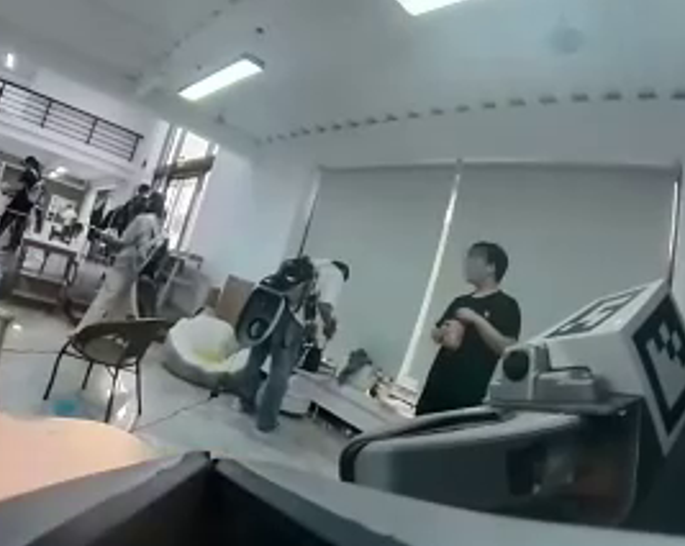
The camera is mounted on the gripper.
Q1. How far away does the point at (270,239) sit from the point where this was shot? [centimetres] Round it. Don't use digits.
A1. Four hundred sixty-eight centimetres.

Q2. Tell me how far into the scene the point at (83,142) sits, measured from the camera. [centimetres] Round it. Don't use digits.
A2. Three hundred ninety-nine centimetres.

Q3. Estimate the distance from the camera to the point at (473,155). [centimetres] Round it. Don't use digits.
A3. Three hundred forty-three centimetres.

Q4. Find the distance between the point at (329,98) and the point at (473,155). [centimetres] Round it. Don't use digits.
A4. One hundred forty-one centimetres.

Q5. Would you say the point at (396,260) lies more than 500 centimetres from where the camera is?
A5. No.

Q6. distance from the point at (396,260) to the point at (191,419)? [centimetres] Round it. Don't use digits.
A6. Two hundred thirty-four centimetres.

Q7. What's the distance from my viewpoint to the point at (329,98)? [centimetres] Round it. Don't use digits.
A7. Three hundred sixty-five centimetres.

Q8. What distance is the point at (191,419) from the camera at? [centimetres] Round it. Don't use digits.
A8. Two hundred forty-four centimetres.

